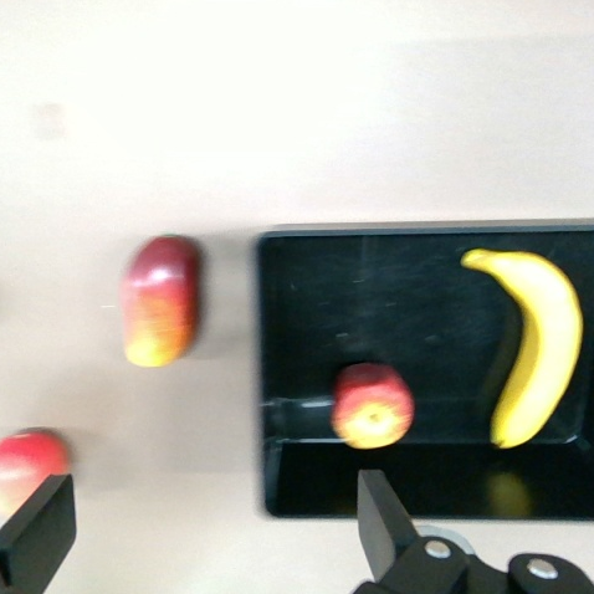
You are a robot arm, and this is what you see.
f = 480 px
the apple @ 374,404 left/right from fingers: 0.114 meters to the right
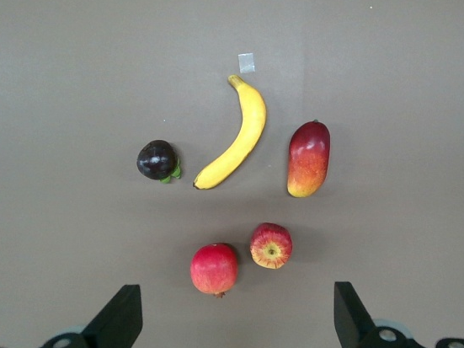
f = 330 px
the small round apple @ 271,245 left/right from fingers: 0.027 meters to the right
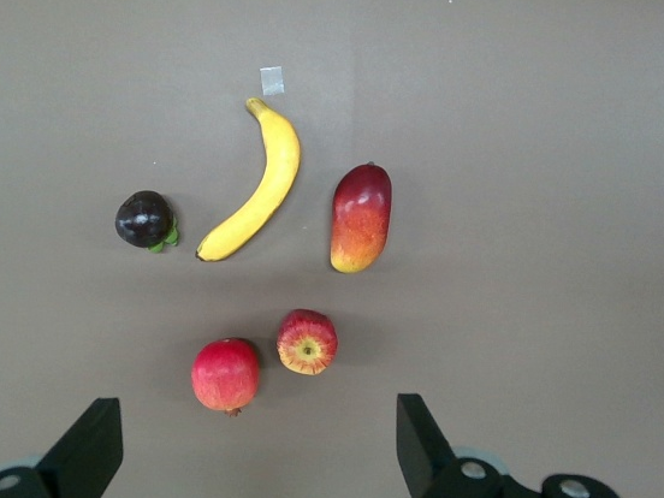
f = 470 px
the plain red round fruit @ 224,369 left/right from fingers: 0.062 meters to the left
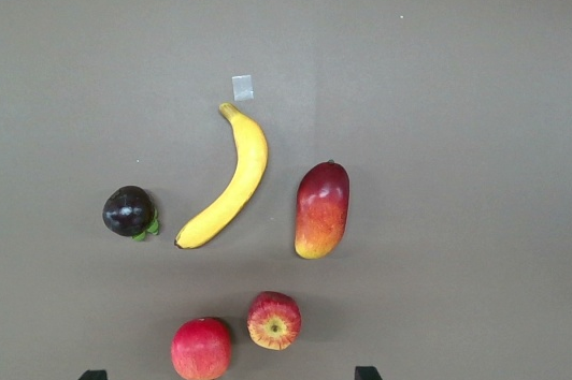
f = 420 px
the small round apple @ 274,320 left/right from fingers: 0.027 meters to the right
